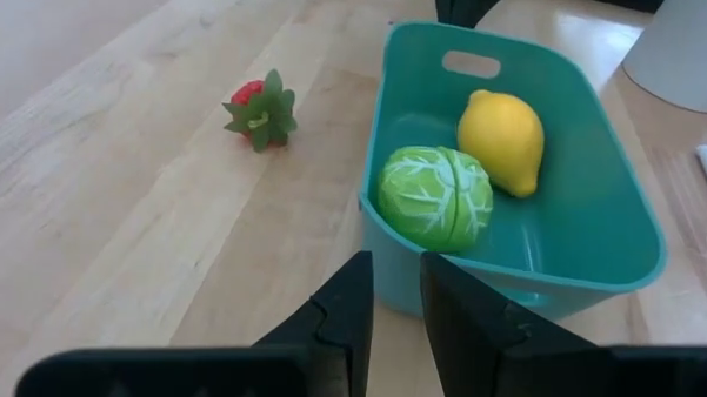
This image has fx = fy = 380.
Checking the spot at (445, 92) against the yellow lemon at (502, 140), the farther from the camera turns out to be the spot at (445, 92).
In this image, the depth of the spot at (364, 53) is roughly 0.304m.
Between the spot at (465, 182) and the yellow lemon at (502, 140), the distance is 0.058m.
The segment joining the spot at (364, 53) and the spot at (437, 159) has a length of 0.173m.
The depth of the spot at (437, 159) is 0.163m.
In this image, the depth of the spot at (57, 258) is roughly 0.161m.
